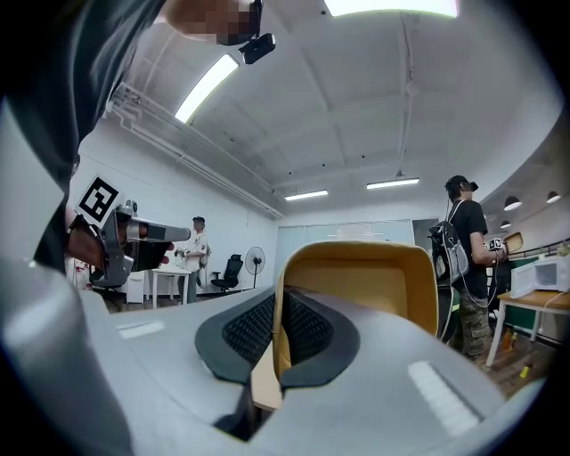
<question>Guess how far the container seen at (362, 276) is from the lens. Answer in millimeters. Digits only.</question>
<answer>128</answer>
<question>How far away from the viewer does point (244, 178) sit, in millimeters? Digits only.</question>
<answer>3999</answer>
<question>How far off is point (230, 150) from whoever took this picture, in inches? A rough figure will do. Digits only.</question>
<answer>136</answer>
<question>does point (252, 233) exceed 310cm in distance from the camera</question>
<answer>yes</answer>
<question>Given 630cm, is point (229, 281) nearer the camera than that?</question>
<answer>yes</answer>
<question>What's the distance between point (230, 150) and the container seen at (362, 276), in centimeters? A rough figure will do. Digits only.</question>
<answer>431</answer>
